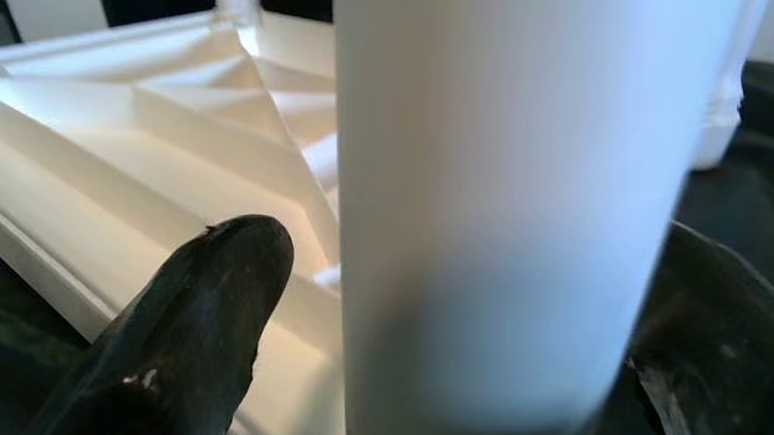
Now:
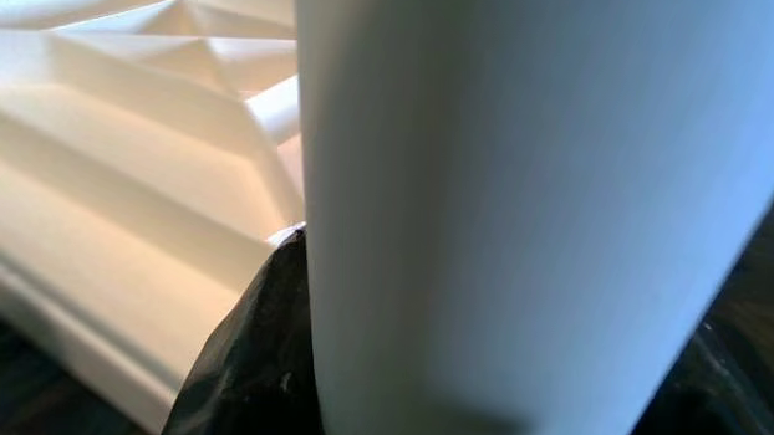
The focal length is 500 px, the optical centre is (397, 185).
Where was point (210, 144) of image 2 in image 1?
[268, 188]
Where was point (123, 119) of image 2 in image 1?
[192, 163]
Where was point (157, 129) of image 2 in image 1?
[221, 173]
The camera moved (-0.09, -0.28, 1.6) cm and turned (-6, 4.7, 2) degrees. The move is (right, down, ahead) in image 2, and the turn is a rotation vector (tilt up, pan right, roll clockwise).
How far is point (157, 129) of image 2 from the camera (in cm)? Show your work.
Match in image 1: (221, 173)
Lens distortion: small
With the camera's turn undone = (221, 173) rotated by (6, -4.7, -2) degrees = (171, 126)
Parallax in x = 171 - 157 = 14 px
Pixels from centre = 171 - 397 = -226 px
Depth = (focal length * move right - pixels from centre * move ahead) / parallax = (500 * (-0.09) - (-226) * 1.6) / 14 = (-45 - (-361.6)) / 14 = 316.6 / 14 = 22.6 cm
